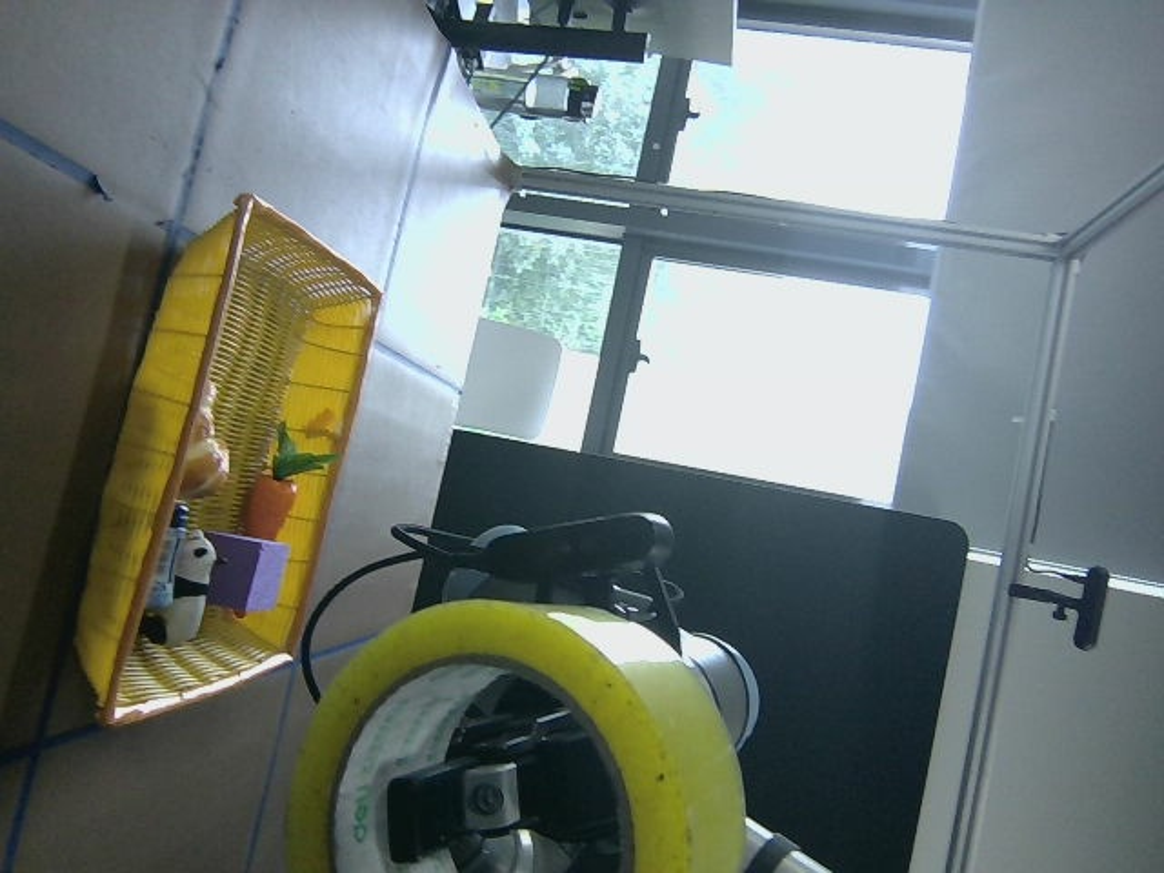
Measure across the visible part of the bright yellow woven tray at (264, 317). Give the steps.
True size: about 39.1 cm
Opposite edges: (167, 707), (286, 218)
Size in the image = sqrt((286 - 167)^2 + (707 - 218)^2) = 503 px
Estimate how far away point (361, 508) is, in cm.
112.0
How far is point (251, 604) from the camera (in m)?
0.74
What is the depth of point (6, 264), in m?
0.51
